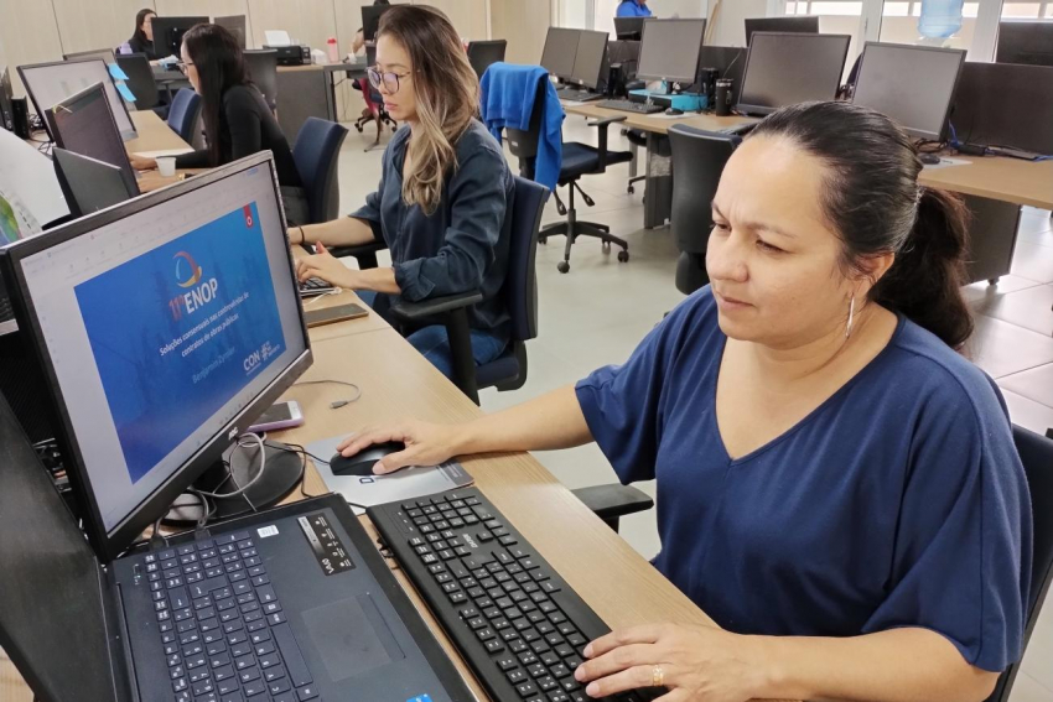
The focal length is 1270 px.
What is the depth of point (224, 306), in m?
2.021
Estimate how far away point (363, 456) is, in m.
2.127
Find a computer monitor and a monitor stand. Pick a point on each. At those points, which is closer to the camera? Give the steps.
Computer monitor: pixel (71, 84), depth ≈ 427.5 cm
Monitor stand: pixel (242, 474), depth ≈ 209.6 cm
Comparison: 209.6 < 427.5
Answer: monitor stand
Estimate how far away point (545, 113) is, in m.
4.552
